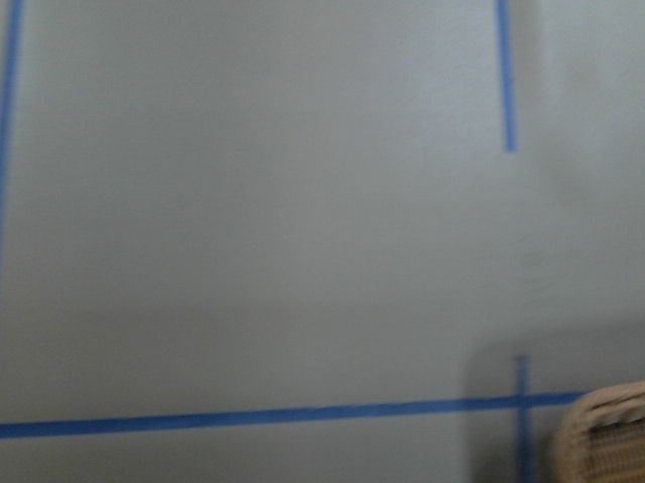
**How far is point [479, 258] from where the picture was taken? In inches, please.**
approx. 15.1in

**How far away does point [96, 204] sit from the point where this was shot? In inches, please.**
approx. 13.7in

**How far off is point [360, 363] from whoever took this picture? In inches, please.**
approx. 14.2in

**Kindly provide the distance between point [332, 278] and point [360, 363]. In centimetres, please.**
approx. 6.9cm

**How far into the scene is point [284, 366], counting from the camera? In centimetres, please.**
approx. 35.2cm

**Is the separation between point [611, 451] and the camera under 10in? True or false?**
false

